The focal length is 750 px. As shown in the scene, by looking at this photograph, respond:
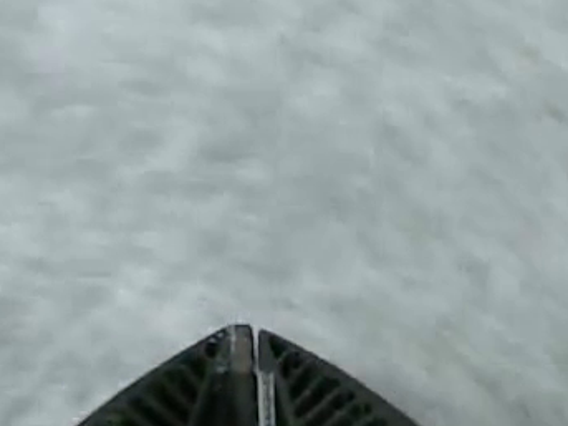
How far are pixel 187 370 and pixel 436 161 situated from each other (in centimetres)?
8.4

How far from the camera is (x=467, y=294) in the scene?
0.167 m

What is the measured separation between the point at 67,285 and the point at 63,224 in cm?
1.3

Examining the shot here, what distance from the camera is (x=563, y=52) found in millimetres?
190

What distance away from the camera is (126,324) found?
0.151 m

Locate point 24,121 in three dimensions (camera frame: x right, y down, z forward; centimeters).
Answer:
(-5.5, -1.9, 15.8)

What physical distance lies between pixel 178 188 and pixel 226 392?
0.182ft

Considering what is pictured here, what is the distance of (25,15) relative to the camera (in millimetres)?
167

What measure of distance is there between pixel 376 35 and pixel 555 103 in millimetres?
47

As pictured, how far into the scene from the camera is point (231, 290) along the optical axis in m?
0.157

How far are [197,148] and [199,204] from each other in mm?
13

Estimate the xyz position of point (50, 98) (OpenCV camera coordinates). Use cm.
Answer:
(-5.0, -2.4, 16.1)

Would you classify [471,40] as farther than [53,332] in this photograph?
Yes

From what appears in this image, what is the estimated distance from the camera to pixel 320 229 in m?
0.164

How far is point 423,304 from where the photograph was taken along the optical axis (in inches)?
6.47

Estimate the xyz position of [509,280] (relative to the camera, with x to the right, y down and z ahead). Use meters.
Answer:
(0.051, 0.015, 0.170)

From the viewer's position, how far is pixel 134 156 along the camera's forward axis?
0.527 feet

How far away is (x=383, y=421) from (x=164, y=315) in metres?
0.063

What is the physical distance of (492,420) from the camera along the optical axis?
0.527 ft
